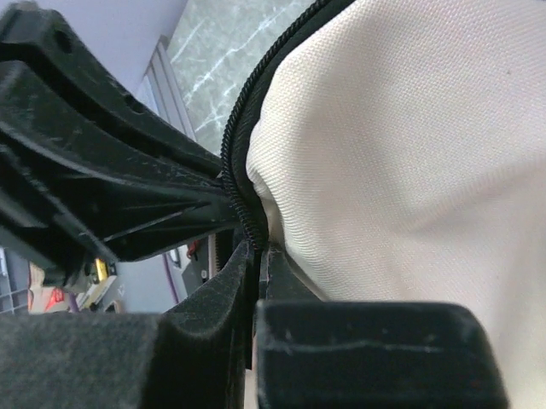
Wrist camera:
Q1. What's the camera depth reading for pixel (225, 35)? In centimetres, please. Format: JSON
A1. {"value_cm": 44.0}

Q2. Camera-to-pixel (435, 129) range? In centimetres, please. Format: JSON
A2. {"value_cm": 13.1}

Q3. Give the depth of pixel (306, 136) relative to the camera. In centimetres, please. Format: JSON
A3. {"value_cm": 12.1}

